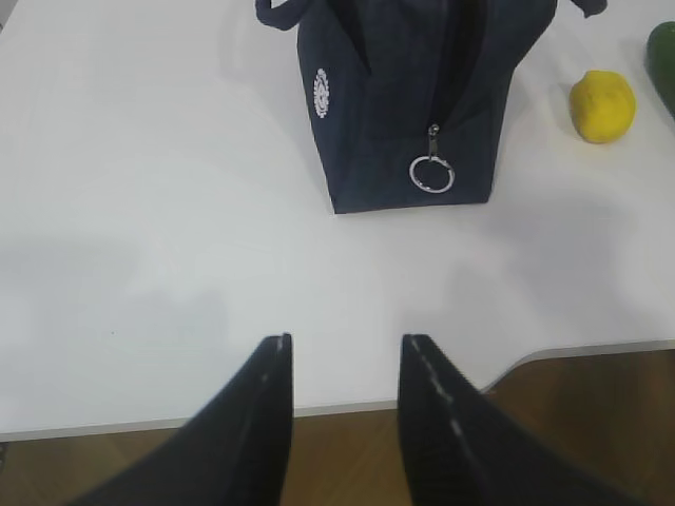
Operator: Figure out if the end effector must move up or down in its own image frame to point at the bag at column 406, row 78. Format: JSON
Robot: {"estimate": "up"}
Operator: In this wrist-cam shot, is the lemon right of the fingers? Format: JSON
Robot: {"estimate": true}
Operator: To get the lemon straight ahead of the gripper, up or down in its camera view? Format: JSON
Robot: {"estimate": "up"}
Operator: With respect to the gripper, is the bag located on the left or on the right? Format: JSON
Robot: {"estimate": "right"}
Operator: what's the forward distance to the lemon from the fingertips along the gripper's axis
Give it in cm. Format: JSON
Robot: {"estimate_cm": 34.2}
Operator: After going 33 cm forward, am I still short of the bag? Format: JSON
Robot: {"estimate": false}
